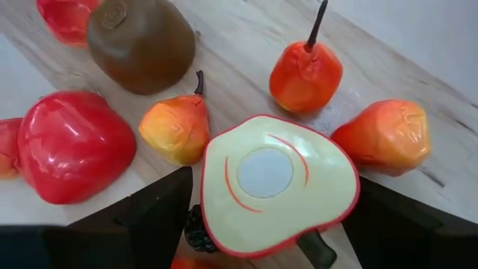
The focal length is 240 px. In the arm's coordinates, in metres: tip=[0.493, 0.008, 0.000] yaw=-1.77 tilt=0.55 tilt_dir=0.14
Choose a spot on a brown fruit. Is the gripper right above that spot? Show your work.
Brown fruit: pixel (142, 43)
Spot straight below the gripper: (263, 177)
Offset right in the picture ≈ -0.052 m
Offset up in the picture ≈ 0.060 m
Picture right, in the arm's axes = (cos(yaw), sin(yaw)) = (cos(-1.77), sin(-1.77)) = (-0.198, -0.980)
Picture up, in the arm's axes = (-sin(yaw), cos(yaw)) = (0.980, -0.198)
Move = offset right · picture right + offset up · picture up = -0.052 · (-0.198, -0.980) + 0.060 · (0.980, -0.198) = (0.069, 0.039) m
Goal = tip + move = (0.493, 0.008) + (0.069, 0.039) = (0.562, 0.047) m
Distance to move = √(0.069² + 0.039²) = 0.079 m
Lined up (within 0.02 m)? 0.079 ≥ 0.02, so no
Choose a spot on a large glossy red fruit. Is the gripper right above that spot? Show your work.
Large glossy red fruit: pixel (75, 146)
Spot straight below the gripper: (263, 177)
Offset right in the picture ≈ -0.087 m
Offset up in the picture ≈ 0.014 m
Picture right, in the arm's axes = (cos(yaw), sin(yaw)) = (cos(-1.77), sin(-1.77)) = (-0.198, -0.980)
Picture up, in the arm's axes = (-sin(yaw), cos(yaw)) = (0.980, -0.198)
Move = offset right · picture right + offset up · picture up = -0.087 · (-0.198, -0.980) + 0.014 · (0.980, -0.198) = (0.031, 0.082) m
Goal = tip + move = (0.493, 0.008) + (0.031, 0.082) = (0.524, 0.090) m
Distance to move = √(0.031² + 0.082²) = 0.088 m
Lined up (within 0.02 m)? 0.088 ≥ 0.02, so no
